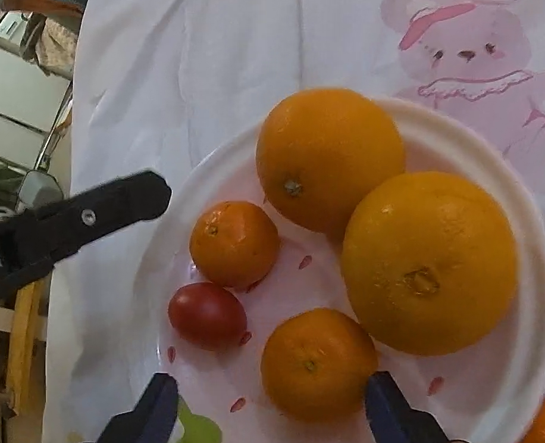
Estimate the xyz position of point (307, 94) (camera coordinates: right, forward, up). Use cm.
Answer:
(1.4, 14.5, 5.3)

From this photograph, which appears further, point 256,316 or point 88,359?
point 88,359

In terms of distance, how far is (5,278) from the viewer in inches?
2.70

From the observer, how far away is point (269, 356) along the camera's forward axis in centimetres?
13.2

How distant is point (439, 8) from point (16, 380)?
1568 millimetres

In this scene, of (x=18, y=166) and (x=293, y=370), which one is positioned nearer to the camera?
(x=293, y=370)

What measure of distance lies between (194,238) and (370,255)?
0.304 ft

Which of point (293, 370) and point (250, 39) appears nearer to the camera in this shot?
point (293, 370)

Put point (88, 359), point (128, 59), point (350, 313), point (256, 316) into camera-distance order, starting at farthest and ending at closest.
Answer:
point (128, 59)
point (88, 359)
point (256, 316)
point (350, 313)

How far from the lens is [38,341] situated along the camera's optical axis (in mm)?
1242

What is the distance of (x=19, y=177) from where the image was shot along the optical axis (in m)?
1.830

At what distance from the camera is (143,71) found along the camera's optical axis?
294 millimetres

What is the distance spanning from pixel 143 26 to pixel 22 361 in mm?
1325

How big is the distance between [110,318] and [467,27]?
0.272 metres

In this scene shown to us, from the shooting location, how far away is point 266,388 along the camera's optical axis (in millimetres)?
129

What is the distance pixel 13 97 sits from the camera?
6.069 feet

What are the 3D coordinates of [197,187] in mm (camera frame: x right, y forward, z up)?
(-41, 202, 19)

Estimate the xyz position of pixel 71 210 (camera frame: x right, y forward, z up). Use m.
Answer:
(-0.066, 0.109, 0.006)

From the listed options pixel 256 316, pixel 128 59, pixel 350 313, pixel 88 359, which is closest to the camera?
pixel 350 313

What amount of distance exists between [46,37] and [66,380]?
72.1 cm

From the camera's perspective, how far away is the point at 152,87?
0.280 m

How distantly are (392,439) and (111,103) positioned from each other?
30.7 cm

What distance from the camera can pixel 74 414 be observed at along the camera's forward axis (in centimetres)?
18.3
